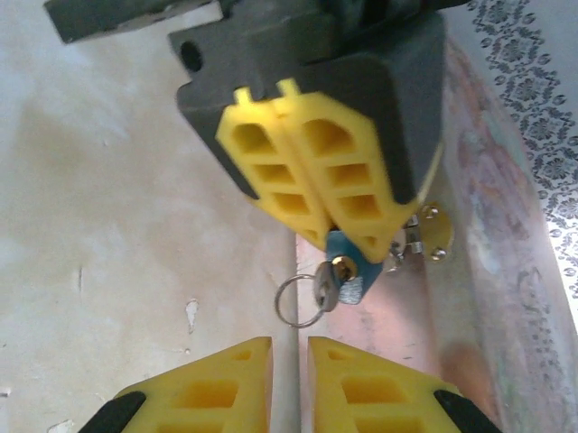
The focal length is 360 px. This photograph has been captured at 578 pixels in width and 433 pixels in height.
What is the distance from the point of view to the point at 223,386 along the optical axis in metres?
0.071

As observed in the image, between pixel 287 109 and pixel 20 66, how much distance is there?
111 millimetres

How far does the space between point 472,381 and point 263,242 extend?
10.4 centimetres

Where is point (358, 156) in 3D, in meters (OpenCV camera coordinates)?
(0.014, -0.013, 0.072)

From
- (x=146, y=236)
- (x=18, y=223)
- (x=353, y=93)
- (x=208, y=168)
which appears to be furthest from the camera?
(x=208, y=168)

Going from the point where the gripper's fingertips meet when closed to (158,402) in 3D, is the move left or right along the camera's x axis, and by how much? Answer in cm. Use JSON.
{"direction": "left", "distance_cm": 2.3}

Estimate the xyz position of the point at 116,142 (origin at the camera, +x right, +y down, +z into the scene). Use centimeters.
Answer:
(-6.7, -3.1, 13.8)

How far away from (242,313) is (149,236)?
52 mm

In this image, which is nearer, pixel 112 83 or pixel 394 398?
pixel 394 398

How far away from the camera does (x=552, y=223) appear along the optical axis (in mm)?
512

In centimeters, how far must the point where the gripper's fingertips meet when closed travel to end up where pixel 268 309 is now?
7.6

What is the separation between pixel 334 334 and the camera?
16.8 centimetres

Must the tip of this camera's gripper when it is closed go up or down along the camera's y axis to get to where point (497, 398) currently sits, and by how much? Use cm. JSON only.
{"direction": "down", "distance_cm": 2.2}

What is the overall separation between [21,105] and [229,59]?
0.094m

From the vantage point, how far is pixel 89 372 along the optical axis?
11.2 centimetres

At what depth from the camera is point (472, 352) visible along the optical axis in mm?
116

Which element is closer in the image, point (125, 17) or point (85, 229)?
point (125, 17)

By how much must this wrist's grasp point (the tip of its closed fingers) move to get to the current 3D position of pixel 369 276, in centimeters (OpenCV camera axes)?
(2.4, -1.8, 1.7)

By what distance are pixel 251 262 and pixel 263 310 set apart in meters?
0.023

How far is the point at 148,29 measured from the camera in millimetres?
162

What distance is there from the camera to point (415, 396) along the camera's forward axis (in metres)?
0.062

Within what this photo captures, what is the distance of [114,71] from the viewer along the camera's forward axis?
0.475 ft

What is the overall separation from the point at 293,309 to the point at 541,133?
50.8 centimetres

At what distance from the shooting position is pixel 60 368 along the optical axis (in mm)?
107

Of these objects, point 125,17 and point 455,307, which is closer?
point 125,17

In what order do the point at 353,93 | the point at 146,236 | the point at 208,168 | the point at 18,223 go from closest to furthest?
the point at 353,93 → the point at 18,223 → the point at 146,236 → the point at 208,168

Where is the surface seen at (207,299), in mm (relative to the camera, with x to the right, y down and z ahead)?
(-34, 33, 147)
